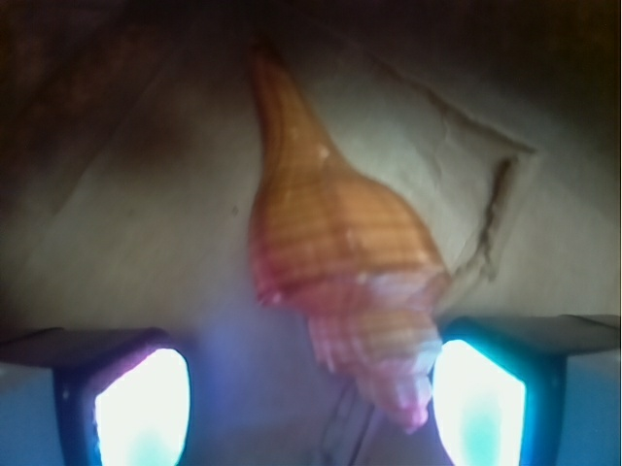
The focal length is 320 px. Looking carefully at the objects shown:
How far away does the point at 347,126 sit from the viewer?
3.15 inches

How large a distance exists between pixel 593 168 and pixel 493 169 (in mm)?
29

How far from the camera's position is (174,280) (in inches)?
3.12

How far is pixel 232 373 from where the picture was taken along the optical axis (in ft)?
0.26

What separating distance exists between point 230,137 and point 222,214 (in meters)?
0.02

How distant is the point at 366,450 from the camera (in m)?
0.08

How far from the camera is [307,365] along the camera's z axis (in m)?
0.08

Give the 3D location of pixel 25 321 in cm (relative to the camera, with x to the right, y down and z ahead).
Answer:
(-7.1, 2.2, 7.9)

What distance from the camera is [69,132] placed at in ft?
0.26

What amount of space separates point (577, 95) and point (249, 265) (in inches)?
3.72

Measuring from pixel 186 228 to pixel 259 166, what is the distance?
0.079 feet

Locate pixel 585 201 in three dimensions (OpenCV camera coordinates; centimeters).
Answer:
(7.7, -1.0, 7.8)

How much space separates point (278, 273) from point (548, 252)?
0.07 metres

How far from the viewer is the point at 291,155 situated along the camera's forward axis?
0.251 feet

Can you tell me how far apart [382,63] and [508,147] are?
0.04 metres

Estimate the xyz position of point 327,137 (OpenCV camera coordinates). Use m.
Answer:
(0.008, -0.025, 0.079)

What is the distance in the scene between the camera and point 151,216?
80mm

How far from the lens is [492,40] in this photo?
0.07 m
